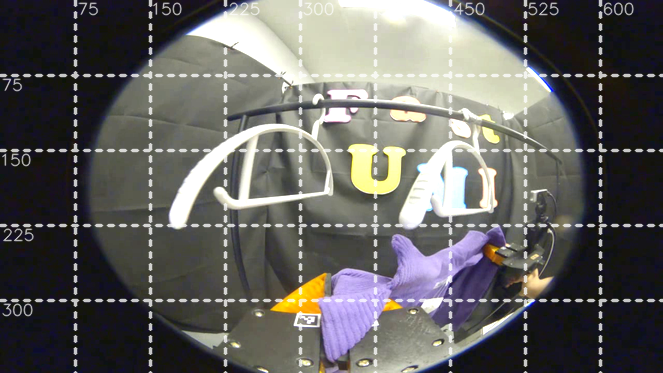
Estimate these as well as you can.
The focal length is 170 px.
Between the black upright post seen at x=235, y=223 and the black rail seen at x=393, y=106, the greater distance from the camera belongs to the black upright post.
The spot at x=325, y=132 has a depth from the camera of 112cm.
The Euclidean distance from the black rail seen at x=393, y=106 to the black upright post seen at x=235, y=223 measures 45cm.
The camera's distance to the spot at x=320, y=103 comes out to 26cm.
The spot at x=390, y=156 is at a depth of 98cm.
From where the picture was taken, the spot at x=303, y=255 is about 105cm away.
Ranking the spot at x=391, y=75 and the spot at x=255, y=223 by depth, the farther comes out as the spot at x=391, y=75.
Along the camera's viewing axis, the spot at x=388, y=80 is 236cm out.
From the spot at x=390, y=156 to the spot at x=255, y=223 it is 103cm.
